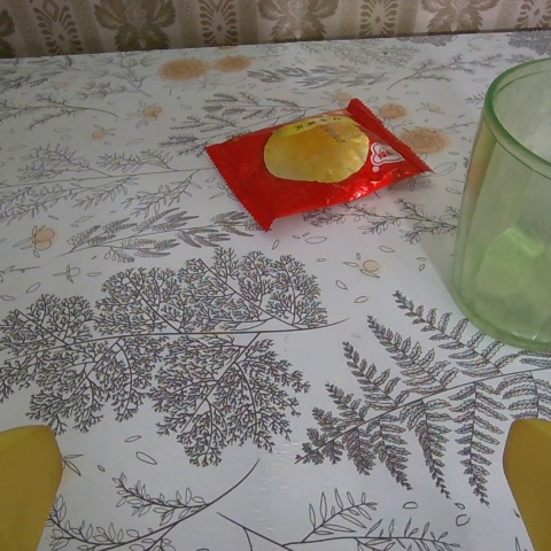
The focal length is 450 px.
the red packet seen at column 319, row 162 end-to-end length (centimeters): 10
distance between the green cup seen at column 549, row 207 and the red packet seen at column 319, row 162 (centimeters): 13
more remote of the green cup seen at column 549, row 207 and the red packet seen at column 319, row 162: red packet
